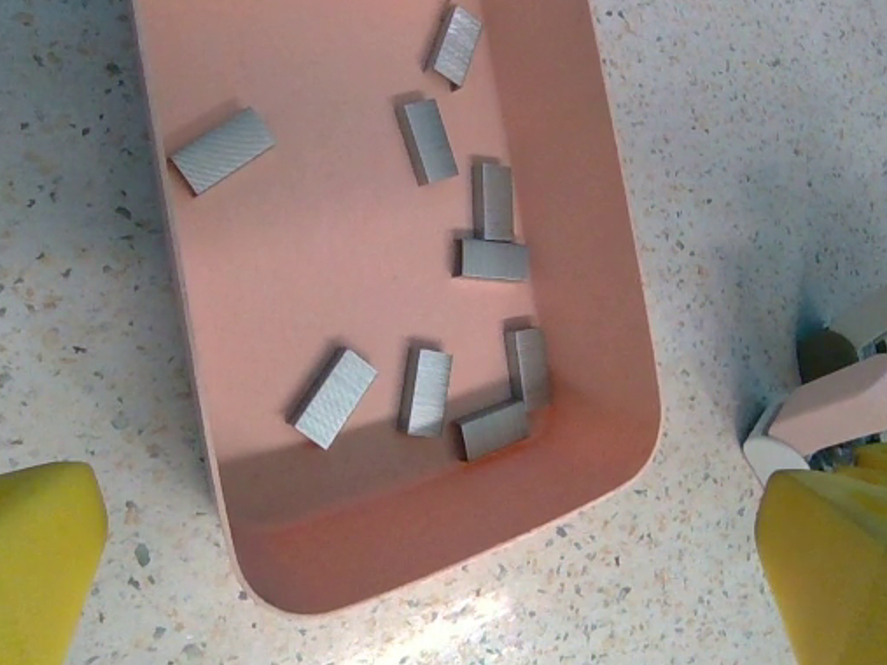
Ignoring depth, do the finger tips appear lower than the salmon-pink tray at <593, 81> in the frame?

yes

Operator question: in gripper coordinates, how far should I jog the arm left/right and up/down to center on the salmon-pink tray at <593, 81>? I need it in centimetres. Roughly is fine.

5 to the right / 3 up

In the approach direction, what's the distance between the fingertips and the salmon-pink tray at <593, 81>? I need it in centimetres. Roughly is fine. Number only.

14

